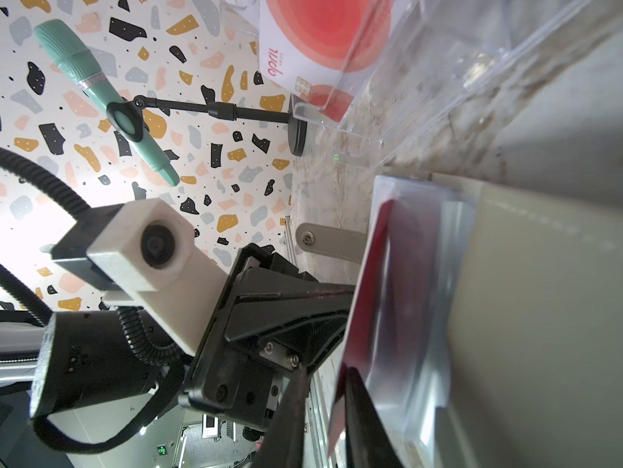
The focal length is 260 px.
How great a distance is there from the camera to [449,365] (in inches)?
3.50

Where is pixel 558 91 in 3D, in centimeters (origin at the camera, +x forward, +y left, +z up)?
(6.2, -6.2, 3.3)

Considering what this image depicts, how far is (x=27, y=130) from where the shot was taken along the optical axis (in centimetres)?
54.4

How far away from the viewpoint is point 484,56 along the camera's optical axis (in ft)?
0.275

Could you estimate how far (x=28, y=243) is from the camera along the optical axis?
2.100ft

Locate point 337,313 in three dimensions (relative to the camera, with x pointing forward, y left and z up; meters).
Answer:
(0.133, -0.014, -0.037)

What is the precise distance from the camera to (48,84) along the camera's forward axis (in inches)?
20.24

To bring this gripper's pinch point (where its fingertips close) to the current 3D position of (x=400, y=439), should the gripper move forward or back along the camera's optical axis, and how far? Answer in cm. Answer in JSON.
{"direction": "forward", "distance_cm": 3.6}

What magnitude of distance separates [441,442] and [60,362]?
8.01 inches

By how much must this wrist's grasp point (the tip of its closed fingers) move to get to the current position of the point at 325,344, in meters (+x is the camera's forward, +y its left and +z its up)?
(0.059, -0.003, -0.011)

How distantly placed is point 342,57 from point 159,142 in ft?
1.924

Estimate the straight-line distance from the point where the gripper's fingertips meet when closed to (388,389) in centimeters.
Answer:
3.0

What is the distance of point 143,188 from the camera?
0.622m

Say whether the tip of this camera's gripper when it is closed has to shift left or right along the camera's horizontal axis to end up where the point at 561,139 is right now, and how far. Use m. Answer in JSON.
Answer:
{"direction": "right", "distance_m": 0.056}

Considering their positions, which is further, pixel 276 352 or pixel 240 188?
pixel 240 188

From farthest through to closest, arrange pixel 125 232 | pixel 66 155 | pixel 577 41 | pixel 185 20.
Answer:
pixel 66 155 > pixel 185 20 > pixel 125 232 > pixel 577 41

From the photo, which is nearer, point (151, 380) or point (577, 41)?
point (577, 41)

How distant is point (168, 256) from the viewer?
133 mm

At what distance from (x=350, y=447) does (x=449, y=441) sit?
4.3 cm

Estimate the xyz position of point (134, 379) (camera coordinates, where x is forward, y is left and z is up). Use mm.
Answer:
(182, 118, -90)

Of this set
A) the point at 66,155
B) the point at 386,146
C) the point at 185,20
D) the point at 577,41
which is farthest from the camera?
the point at 66,155

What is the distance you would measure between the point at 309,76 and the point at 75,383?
0.214 meters

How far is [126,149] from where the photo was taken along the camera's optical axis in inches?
22.92

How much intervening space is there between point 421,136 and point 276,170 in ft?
1.799

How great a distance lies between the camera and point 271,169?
2.095 feet

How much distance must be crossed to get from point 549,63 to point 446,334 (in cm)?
8.0

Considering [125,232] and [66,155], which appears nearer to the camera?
[125,232]
